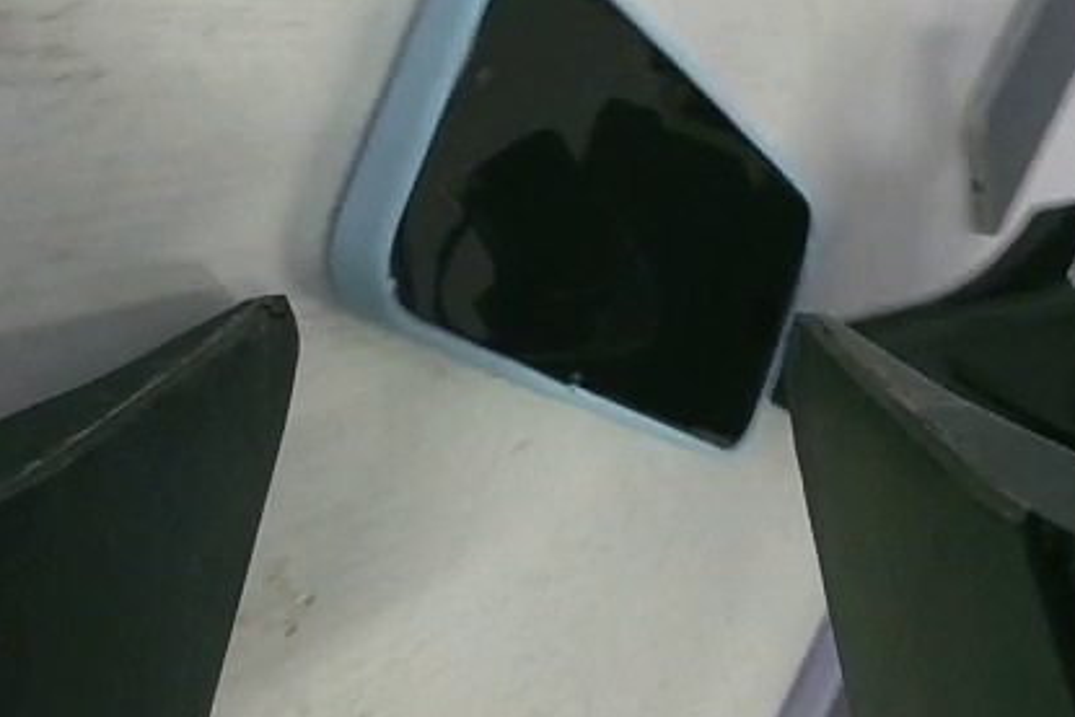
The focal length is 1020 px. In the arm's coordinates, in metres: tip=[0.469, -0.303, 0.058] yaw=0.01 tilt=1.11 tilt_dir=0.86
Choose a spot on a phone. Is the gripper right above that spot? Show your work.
Phone: at (576, 203)
Spot straight below the gripper: (416, 305)
Error right in the image ≈ 0.040 m
Error up in the image ≈ 0.012 m
Image right, in the arm's axes = (cos(yaw), sin(yaw)) = (cos(0.01), sin(0.01)) = (1.000, 0.010)
Image up, in the arm's axes = (-sin(yaw), cos(yaw)) = (-0.010, 1.000)
Move = error right × image right + error up × image up = 0.040 × (1.000, 0.010) + 0.012 × (-0.010, 1.000) = (0.040, 0.012) m
Target = tip + move = (0.469, -0.303) + (0.040, 0.012) = (0.509, -0.291) m
Distance to move = √(0.040² + 0.012²) = 0.042 m
Lined up (within 0.02 m)? 0.042 ≥ 0.02, so no
